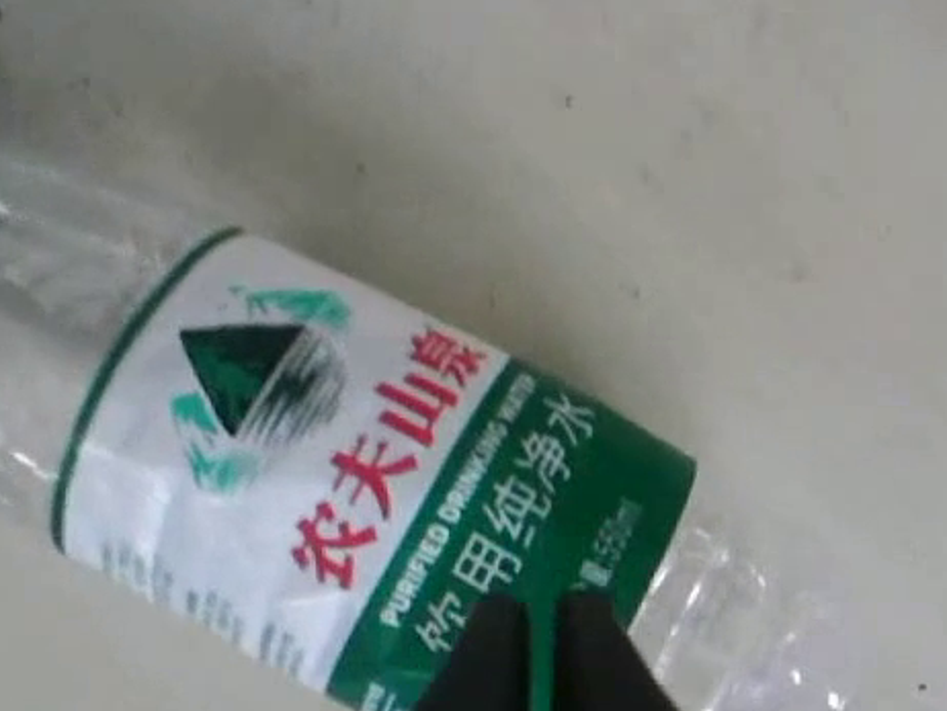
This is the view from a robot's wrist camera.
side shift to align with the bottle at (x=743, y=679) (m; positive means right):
0.042
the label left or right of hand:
left
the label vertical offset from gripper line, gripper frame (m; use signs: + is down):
-0.004
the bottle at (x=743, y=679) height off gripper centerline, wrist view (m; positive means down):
0.055
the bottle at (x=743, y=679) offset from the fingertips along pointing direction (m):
0.073
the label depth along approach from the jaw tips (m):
0.051
